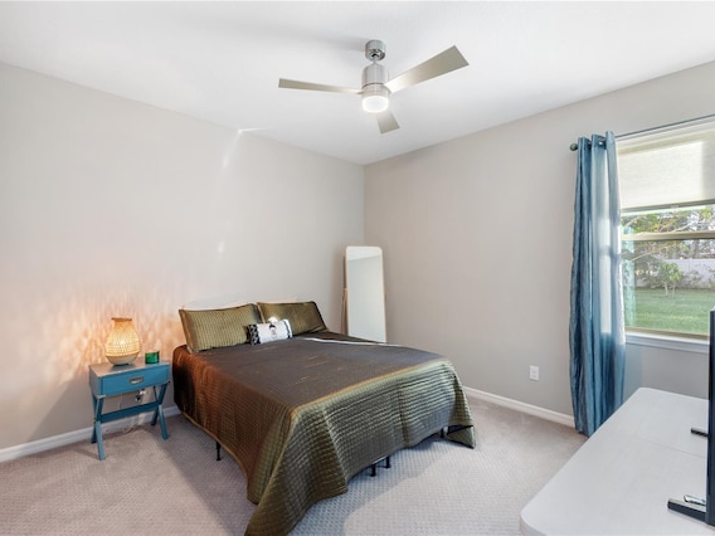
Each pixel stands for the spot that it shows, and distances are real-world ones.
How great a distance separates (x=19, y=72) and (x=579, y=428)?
461 cm

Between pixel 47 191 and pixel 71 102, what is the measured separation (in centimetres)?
67

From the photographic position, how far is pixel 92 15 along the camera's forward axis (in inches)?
77.1

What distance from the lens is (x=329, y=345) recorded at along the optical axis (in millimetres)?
3037

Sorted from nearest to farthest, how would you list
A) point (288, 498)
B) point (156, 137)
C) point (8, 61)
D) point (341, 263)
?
1. point (288, 498)
2. point (8, 61)
3. point (156, 137)
4. point (341, 263)

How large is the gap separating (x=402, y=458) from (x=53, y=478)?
2.10 m

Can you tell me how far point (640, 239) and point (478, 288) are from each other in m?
1.29

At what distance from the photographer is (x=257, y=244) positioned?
3680 millimetres

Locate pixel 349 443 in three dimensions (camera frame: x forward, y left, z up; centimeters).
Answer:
(200, 4, -95)

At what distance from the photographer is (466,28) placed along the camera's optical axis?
2035 millimetres

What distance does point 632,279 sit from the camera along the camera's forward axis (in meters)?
2.72

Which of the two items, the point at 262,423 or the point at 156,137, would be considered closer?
the point at 262,423

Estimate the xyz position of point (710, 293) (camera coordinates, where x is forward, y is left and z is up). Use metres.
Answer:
(2.40, -2.29, -0.17)

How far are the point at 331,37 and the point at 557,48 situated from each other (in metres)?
1.34

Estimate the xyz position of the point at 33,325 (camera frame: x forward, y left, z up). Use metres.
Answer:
(2.50, 2.19, -0.39)

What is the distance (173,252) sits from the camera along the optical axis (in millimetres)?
3131

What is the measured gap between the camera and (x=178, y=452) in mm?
2521

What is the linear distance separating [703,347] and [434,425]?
5.86 ft

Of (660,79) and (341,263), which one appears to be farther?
(341,263)

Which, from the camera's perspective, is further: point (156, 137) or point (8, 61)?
point (156, 137)

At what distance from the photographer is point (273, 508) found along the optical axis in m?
1.65

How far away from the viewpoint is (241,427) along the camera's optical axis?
2.09 m

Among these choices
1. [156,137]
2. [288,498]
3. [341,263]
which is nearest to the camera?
[288,498]
